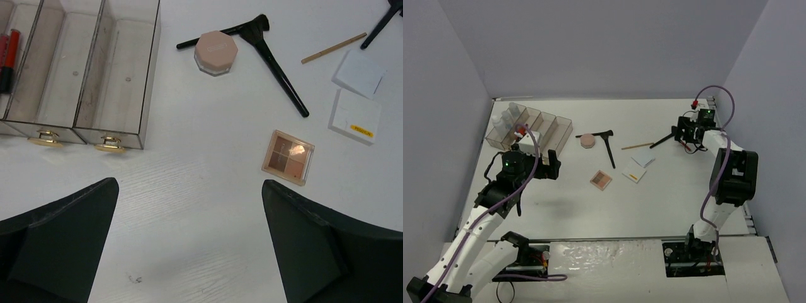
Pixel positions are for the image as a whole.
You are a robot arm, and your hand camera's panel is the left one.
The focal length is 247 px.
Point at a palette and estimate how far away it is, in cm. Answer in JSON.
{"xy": [289, 157], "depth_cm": 37.4}
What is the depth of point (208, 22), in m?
0.428
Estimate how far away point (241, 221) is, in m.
0.345
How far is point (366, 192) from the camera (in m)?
0.377
